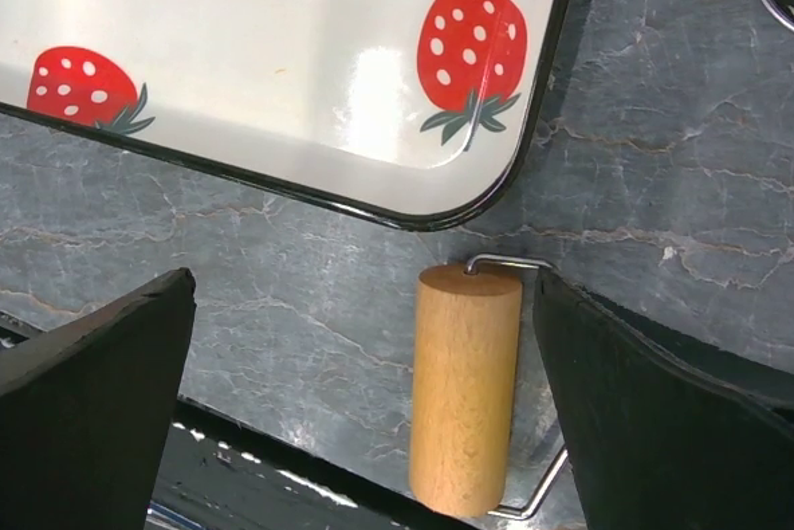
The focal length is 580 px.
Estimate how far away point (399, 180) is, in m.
0.245
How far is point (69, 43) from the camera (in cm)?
29.2
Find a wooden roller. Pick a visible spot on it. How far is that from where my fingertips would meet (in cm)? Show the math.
Where the fingertips would meet: at (362, 281), depth ≈ 14.9 cm
Wooden roller: at (467, 302), depth ≈ 20.9 cm
Forward = object depth − fingertip depth = 20.9 − 14.9 = 6.0 cm
Right of the fingertips ≈ 3.7 cm
Down from the fingertips ≈ 1.5 cm
Distance = √(forward² + right² + down²) = √(6.0² + 3.7² + 1.5²) = 7.2 cm
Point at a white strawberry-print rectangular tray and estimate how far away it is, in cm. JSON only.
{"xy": [301, 47], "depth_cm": 25.0}
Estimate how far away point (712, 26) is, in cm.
19.9
